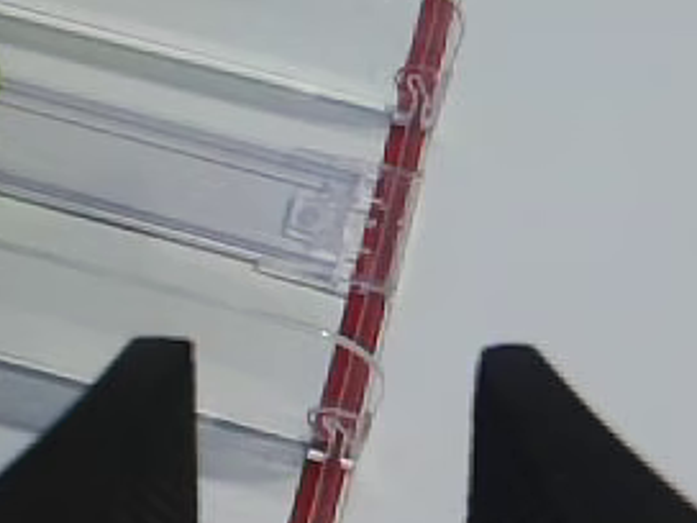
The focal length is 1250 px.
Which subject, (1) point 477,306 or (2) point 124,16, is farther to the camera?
(2) point 124,16

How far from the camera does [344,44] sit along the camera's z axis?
0.37 meters

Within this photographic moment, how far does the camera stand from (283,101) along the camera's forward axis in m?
0.35

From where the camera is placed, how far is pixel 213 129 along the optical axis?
0.35 metres

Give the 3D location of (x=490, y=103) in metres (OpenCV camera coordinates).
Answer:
(0.042, -0.046, 0.366)

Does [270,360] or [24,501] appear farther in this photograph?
[270,360]

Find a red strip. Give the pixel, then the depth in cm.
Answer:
(408, 139), 35.4 cm

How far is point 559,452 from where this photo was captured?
0.316 ft

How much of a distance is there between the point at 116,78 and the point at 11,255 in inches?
2.48

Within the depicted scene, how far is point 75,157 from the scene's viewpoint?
336 millimetres

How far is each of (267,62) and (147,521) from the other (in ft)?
0.90

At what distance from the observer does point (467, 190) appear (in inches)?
13.72

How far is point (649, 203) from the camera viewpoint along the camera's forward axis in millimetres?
356

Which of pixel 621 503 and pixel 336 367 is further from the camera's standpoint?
pixel 336 367

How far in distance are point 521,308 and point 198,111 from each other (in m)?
0.10

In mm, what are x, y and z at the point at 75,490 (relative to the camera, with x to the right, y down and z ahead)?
(-19, 16, 89)

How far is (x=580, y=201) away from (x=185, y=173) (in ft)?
0.36

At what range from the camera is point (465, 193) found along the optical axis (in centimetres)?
34.8
